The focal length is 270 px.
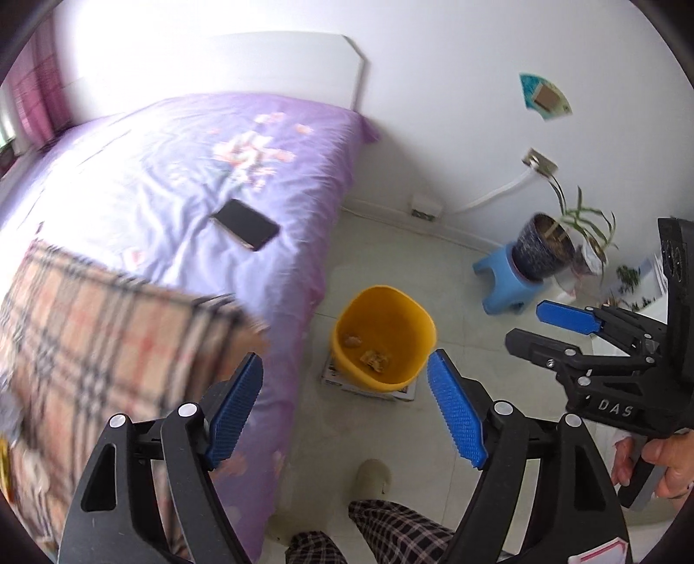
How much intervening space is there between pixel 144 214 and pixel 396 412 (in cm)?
95.7

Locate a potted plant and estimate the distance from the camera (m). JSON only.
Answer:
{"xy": [547, 247], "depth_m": 0.743}

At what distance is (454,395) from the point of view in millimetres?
86

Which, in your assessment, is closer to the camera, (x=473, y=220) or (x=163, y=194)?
(x=163, y=194)

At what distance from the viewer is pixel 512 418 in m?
0.065

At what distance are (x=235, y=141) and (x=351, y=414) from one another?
920mm

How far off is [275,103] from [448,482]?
144.8cm

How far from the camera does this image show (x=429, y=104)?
71.0cm

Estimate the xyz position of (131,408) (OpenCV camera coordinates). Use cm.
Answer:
(-13.7, 7.8, 11.6)

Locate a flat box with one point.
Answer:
(401, 395)

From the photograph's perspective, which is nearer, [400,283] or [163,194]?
[163,194]

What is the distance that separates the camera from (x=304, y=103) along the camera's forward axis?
2.424 ft

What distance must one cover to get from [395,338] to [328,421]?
34.9 cm

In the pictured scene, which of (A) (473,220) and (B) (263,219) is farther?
(A) (473,220)

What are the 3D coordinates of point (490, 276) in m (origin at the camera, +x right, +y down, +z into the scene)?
(0.713, -0.049, 1.177)

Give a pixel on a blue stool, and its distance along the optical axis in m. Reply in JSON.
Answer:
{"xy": [505, 284], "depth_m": 0.955}

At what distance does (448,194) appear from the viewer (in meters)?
1.026

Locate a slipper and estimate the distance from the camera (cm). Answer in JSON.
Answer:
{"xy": [373, 480], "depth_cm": 65.5}

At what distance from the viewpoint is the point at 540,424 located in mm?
65

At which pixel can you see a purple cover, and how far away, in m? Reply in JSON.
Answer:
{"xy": [174, 182], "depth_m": 0.564}

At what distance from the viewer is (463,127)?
0.751 meters

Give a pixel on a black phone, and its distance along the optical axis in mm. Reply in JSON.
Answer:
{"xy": [245, 224], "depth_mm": 508}

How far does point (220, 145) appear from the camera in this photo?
25.13 inches
